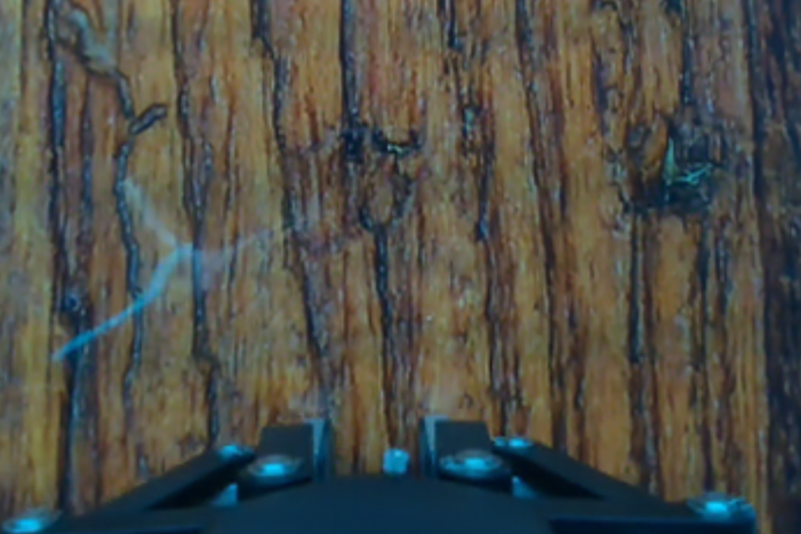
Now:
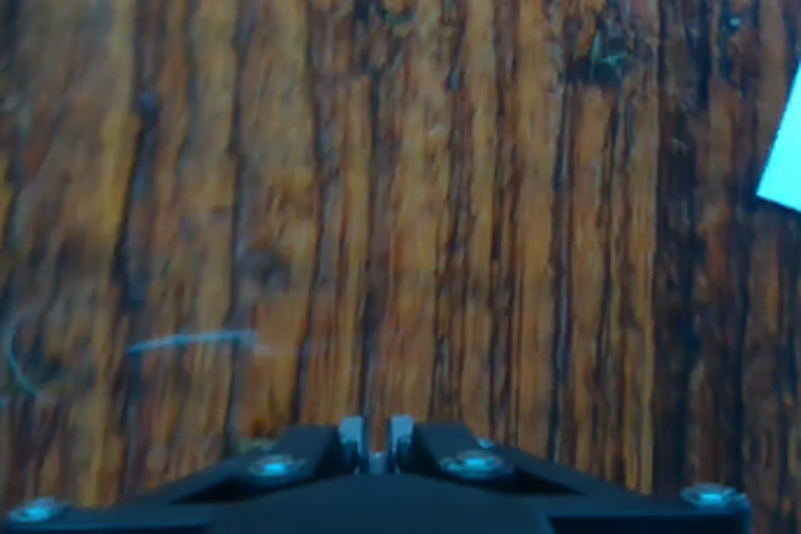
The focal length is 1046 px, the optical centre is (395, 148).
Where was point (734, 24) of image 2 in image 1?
out of view
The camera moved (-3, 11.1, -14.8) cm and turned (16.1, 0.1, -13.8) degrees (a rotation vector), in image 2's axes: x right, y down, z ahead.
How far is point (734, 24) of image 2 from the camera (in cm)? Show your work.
Match in image 1: out of view, so can't triangulate
Depth by eye ≈ 34.1 cm
